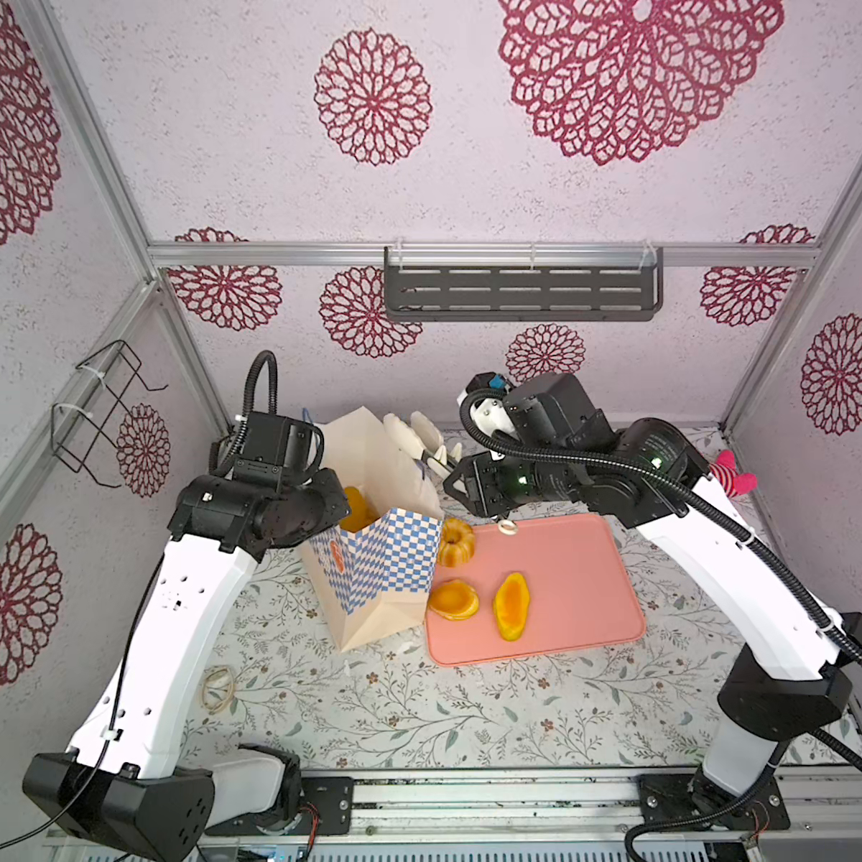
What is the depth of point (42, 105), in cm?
73.1
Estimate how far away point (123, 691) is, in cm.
40.0
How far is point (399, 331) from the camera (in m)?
1.096
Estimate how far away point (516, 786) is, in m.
0.785
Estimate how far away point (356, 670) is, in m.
0.886
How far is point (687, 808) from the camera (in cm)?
74.6
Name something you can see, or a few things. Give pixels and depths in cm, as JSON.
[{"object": "round yellow tart bread", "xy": [455, 600], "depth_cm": 90.7}, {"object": "beige rubber band loop", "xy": [205, 677], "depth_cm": 85.8}]
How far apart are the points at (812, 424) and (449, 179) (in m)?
0.800
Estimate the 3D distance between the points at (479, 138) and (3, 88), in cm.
62.1
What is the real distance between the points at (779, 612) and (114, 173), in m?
1.062
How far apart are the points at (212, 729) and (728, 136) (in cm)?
120.8
